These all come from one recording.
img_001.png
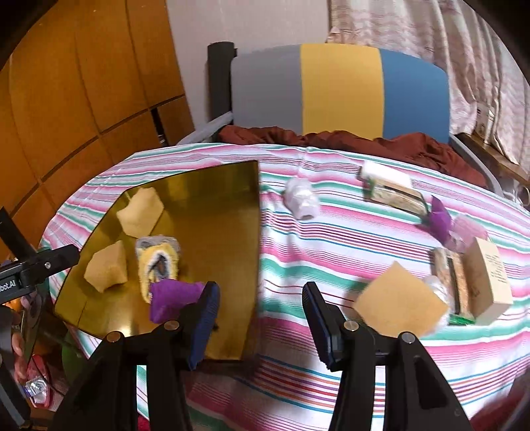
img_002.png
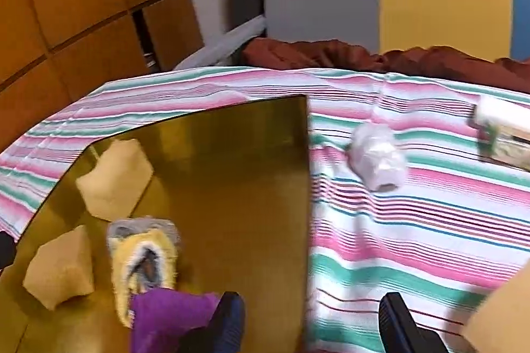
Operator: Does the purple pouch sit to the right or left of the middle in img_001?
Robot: left
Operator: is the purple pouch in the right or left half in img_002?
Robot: left
